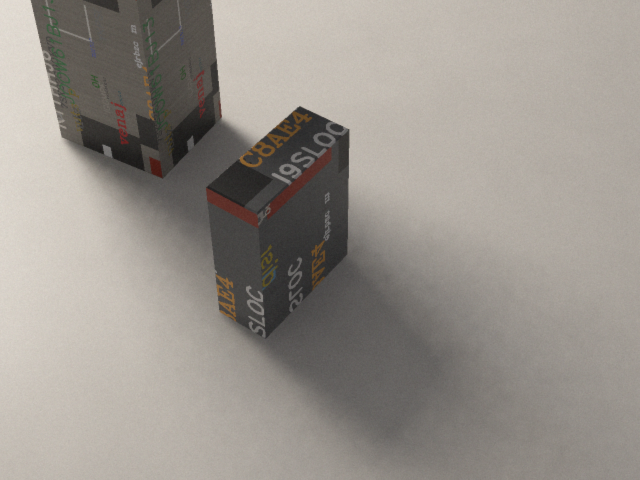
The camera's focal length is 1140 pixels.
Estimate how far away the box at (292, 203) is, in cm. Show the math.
Physical span ≈ 9.3 cm
Opposite edges: (216, 283), (348, 146)
Span in the image = sqrt((348 - 216)^2 + (283 - 146)^2) = 190 px
Depth = focal length * physical span / span in the image = 1140 * 9.3 / 190 = 55.8 cm
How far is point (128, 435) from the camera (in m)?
0.530
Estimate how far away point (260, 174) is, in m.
0.521
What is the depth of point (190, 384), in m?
0.550
